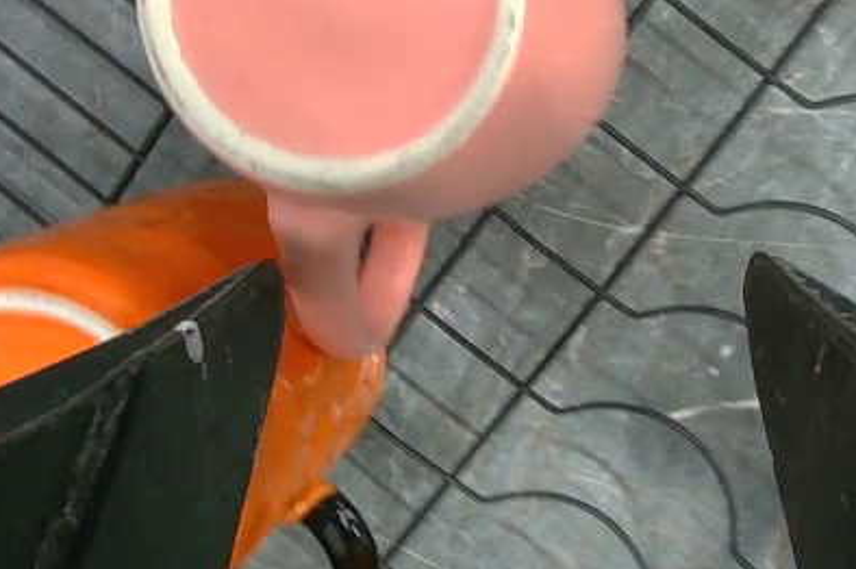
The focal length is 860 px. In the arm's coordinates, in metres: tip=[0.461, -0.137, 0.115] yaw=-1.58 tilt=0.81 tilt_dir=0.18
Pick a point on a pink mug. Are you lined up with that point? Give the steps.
Pink mug: pixel (383, 9)
Going straight down, the gripper lands at: (585, 208)
Offset right in the image: about -0.013 m
Offset up in the image: about 0.044 m
Image right, in the arm's axes = (cos(yaw), sin(yaw)) = (cos(-1.58), sin(-1.58)) = (-0.009, -1.000)
Image up, in the arm's axes = (-sin(yaw), cos(yaw)) = (1.000, -0.009)
Move = offset right * image right + offset up * image up = -0.013 * (-0.009, -1.000) + 0.044 * (1.000, -0.009) = (0.044, 0.013) m
New position = tip + move = (0.461, -0.137) + (0.044, 0.013) = (0.505, -0.124) m
Distance to move = sqrt(0.044^2 + 0.013^2) = 0.046 m
Lined up (within 0.02 m)? 0.046 >= 0.02, so no
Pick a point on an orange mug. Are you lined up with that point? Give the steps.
Orange mug: pixel (20, 307)
Going straight down, the gripper lands at: (585, 208)
Offset right in the image: about -0.086 m
Offset up in the image: about -0.005 m
Image right, in the arm's axes = (cos(yaw), sin(yaw)) = (cos(-1.58), sin(-1.58)) = (-0.009, -1.000)
Image up, in the arm's axes = (-sin(yaw), cos(yaw)) = (1.000, -0.009)
Move = offset right * image right + offset up * image up = -0.086 * (-0.009, -1.000) + (-0.005) * (1.000, -0.009) = (-0.004, 0.086) m
New position = tip + move = (0.461, -0.137) + (-0.004, 0.086) = (0.457, -0.051) m
Distance to move = sqrt((-0.004)^2 + 0.086^2) = 0.086 m
Lined up (within 0.02 m)? 0.086 >= 0.02, so no
